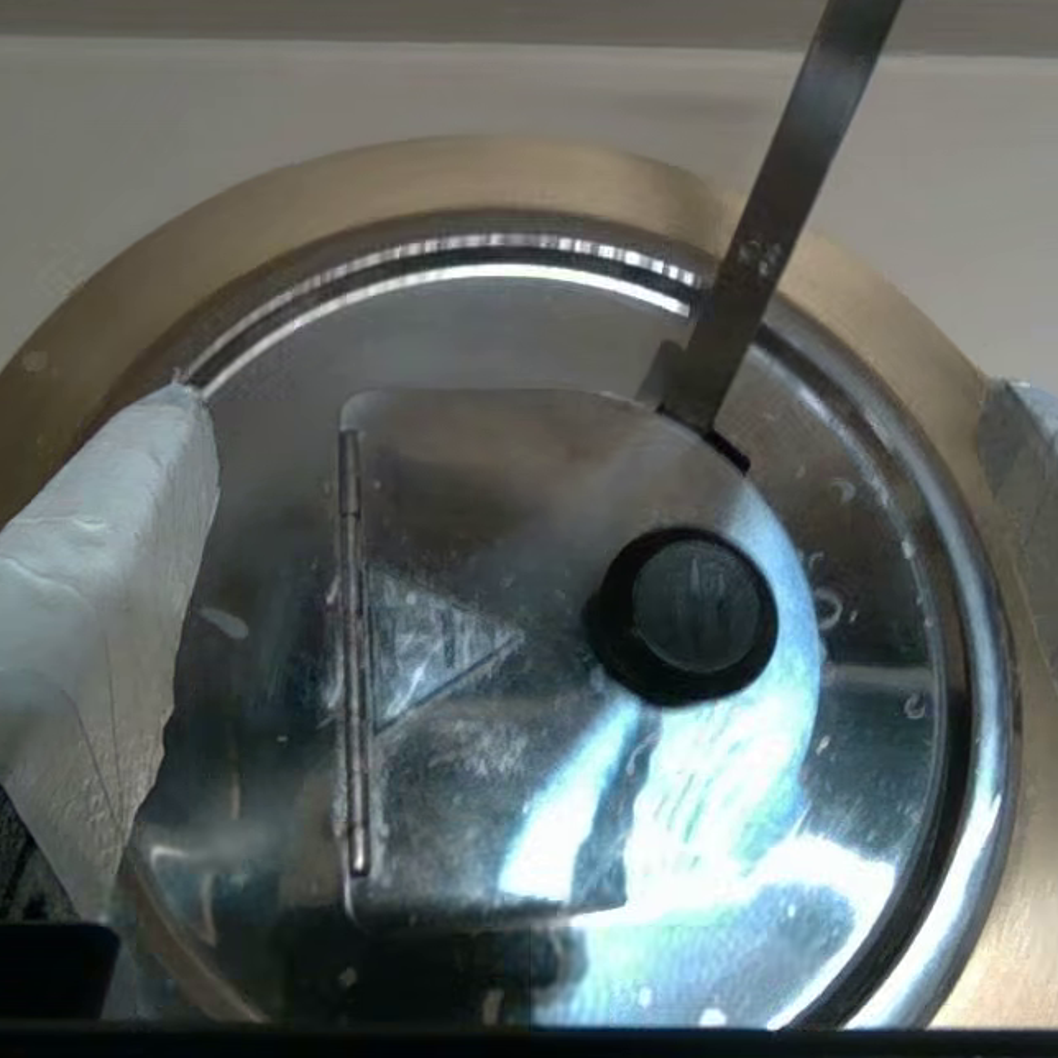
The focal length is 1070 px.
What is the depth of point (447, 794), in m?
0.241
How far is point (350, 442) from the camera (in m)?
0.275
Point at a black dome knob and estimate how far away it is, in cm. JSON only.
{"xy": [682, 603], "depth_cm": 25.2}
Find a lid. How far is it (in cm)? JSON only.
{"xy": [565, 789], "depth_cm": 24.4}
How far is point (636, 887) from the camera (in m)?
0.238
